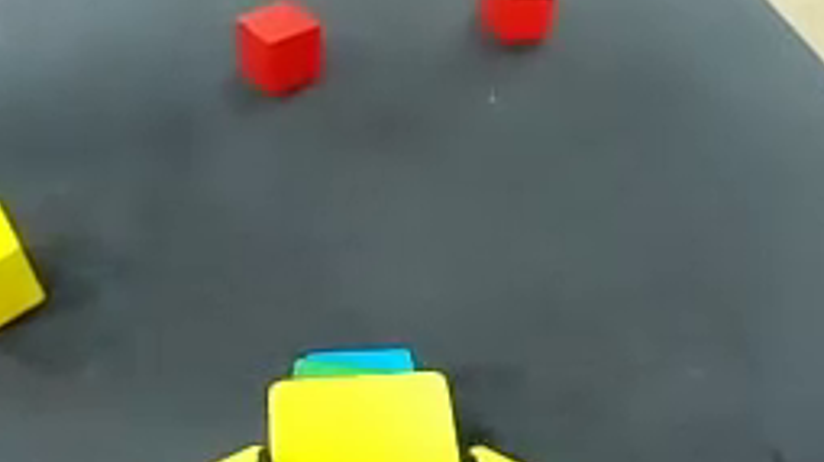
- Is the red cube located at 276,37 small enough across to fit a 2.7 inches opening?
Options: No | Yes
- Yes
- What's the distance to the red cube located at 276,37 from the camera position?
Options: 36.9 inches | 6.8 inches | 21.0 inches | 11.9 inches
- 11.9 inches
